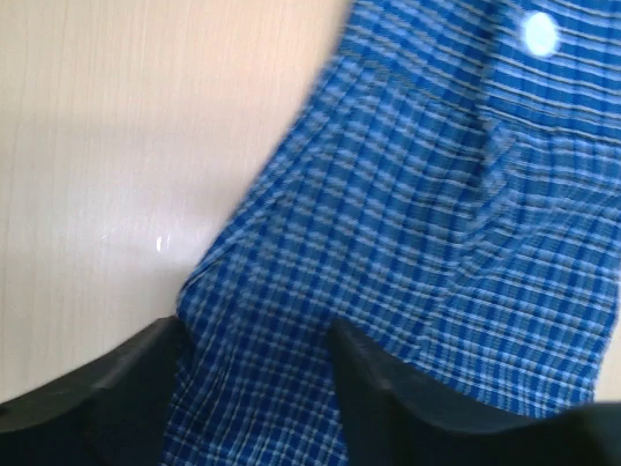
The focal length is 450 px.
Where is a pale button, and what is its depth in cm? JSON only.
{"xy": [539, 34], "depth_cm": 13.3}
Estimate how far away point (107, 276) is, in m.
0.15
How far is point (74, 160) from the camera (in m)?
0.14
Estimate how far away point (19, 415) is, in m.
0.07
